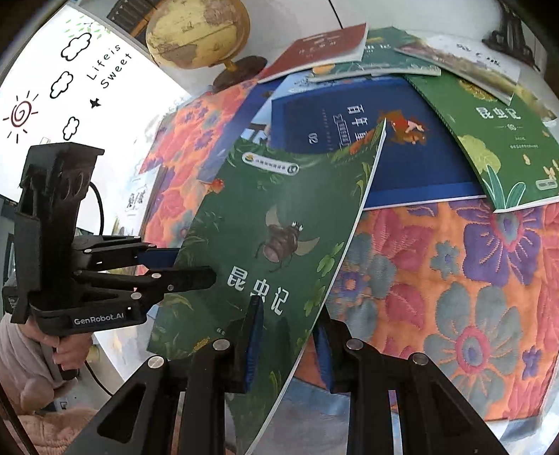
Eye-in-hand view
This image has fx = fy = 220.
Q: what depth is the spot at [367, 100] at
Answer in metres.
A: Roughly 0.192 metres.
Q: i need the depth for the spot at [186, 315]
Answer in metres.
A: It's about 0.159 metres away.
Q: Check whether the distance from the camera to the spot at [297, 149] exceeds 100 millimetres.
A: yes
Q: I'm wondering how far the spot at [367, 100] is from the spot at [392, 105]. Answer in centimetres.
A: Just about 2.7 centimetres.
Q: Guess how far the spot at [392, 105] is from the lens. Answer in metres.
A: The spot at [392, 105] sits about 0.178 metres away.
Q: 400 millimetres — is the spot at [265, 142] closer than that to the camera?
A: yes
